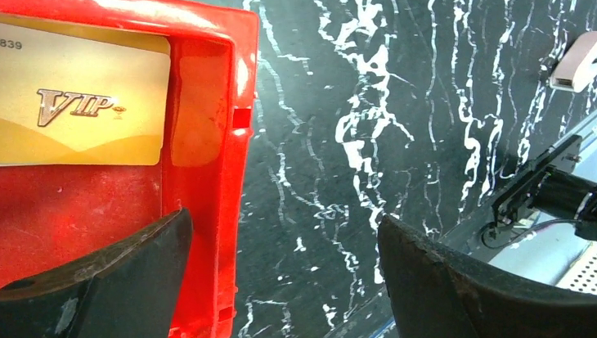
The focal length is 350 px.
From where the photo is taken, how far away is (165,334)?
115 millimetres

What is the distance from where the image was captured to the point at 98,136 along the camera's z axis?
0.443 feet

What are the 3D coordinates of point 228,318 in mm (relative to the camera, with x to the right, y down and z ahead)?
(-30, 65, 151)

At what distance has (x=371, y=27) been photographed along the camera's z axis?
24.1cm

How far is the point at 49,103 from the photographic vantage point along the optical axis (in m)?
0.121

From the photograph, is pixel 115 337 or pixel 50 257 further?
pixel 50 257

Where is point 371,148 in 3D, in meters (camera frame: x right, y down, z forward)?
(0.059, -0.016, 0.287)

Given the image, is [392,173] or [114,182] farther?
[392,173]

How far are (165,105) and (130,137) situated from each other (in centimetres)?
2.0

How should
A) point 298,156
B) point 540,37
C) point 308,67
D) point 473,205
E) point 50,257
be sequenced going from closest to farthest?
point 50,257 < point 308,67 < point 298,156 < point 540,37 < point 473,205

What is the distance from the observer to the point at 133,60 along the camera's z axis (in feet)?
0.431

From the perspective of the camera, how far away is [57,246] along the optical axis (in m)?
0.149

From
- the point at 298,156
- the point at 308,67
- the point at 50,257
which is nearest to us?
the point at 50,257

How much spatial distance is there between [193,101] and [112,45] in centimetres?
3.4

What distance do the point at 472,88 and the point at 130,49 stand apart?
305mm

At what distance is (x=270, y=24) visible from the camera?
0.654 feet

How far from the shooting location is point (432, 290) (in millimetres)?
91

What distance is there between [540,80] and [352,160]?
27.7cm

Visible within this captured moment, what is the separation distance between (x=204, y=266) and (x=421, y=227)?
11.44 inches

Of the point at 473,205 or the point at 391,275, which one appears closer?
the point at 391,275

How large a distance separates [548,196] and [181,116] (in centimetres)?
51.3

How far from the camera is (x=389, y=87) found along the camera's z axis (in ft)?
0.894

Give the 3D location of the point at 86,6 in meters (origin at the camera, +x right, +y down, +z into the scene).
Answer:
(-0.057, -0.043, 0.092)
